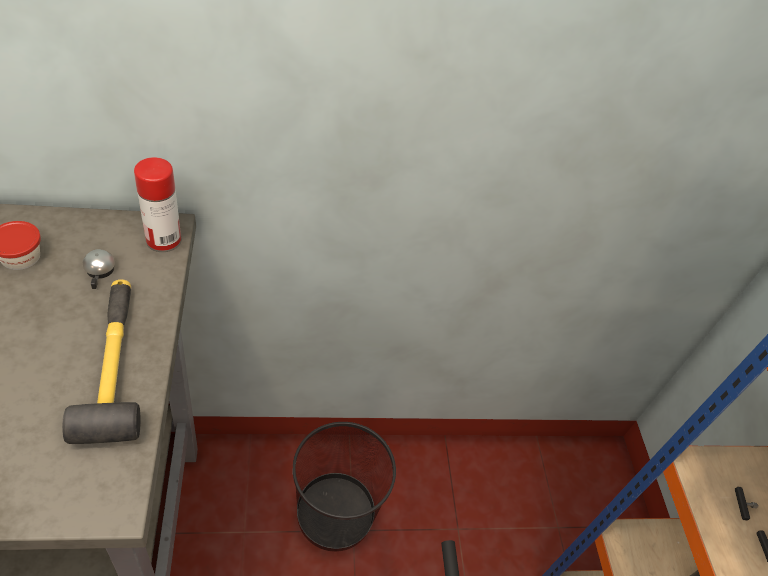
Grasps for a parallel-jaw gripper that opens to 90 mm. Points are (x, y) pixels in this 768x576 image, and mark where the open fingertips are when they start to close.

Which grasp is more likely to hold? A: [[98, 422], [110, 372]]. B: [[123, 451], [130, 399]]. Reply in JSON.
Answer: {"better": "B", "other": "finger_hits_object"}

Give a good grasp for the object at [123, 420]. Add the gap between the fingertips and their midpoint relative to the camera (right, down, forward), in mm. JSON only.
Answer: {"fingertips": [[92, 454], [107, 400]], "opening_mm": 89, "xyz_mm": [-419, 205, 1005]}

